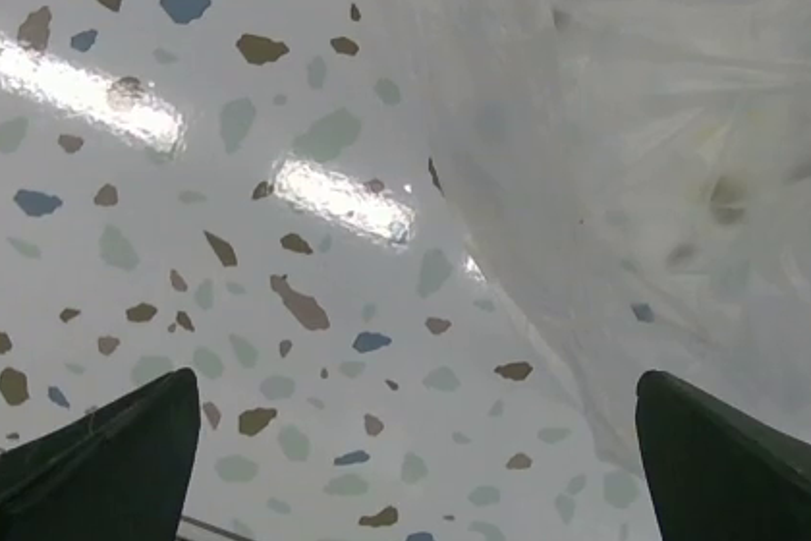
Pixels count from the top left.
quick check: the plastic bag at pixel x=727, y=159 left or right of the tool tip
right
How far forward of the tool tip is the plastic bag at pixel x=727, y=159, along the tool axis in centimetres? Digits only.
14.4
